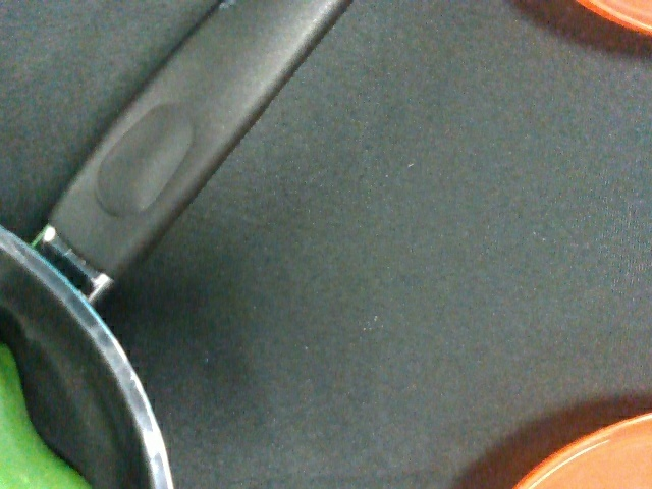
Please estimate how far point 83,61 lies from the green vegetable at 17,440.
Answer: ~13.3 cm
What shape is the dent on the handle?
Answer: The dent on the handle is oval.
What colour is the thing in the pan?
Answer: The thing in the pan is green.
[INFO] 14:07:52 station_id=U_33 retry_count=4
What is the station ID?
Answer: It is U_33.
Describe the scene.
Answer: A dark pan with a black handle sits at the left on a dark, cloth-like surface, with something green inside it. Parts of two orange, round-edged objects show at the top right and bottom right corners. The middle of the surface is mostly empty apart from a few pale specks.
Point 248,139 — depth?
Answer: ~22.6 cm
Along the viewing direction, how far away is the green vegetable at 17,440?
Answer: ~20.6 cm
